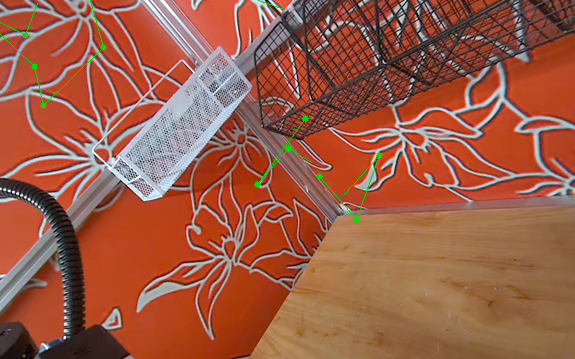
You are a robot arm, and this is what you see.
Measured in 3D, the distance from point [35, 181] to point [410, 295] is 64.6 cm.
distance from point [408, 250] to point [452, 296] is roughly 13.6 cm
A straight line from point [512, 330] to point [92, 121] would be 72.3 cm long.
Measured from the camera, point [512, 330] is 40.9 cm away.
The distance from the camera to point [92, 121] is 67.2 cm.
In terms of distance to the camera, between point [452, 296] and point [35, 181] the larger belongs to point [35, 181].
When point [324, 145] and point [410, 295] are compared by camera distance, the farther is point [324, 145].
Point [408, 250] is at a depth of 62.6 cm.
